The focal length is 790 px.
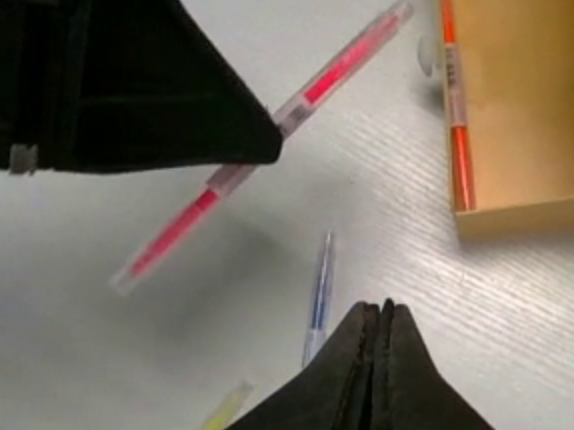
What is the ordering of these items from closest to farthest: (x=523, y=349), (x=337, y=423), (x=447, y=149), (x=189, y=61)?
1. (x=337, y=423)
2. (x=189, y=61)
3. (x=523, y=349)
4. (x=447, y=149)

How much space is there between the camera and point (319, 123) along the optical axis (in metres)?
0.44

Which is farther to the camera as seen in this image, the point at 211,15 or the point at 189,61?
the point at 211,15

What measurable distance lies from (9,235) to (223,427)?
16.3 cm

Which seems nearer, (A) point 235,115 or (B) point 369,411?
(B) point 369,411

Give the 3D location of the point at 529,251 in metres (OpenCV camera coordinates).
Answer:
(0.128, 0.019, 0.403)

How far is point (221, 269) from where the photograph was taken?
0.43m

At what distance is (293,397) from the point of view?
0.10 m

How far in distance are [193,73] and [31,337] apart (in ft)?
0.79

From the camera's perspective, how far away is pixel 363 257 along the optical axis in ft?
1.38

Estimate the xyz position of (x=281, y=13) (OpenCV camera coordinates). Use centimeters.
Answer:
(-0.2, -11.7, 46.6)

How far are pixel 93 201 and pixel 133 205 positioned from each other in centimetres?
2.3

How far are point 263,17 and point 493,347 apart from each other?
0.757 ft

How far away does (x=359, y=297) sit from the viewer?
16.36 inches

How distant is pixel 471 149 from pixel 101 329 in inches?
8.75

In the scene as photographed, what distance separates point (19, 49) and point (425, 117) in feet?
0.85

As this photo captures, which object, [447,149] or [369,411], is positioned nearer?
[369,411]

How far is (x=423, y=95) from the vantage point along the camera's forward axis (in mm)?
436

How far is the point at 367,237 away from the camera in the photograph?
16.65 inches

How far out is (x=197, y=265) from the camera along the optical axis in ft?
1.44

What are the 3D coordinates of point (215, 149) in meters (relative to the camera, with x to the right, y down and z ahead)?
(-0.024, -0.023, 0.279)

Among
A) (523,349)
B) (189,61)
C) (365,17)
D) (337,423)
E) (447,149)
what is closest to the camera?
(337,423)

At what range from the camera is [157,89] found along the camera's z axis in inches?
10.22
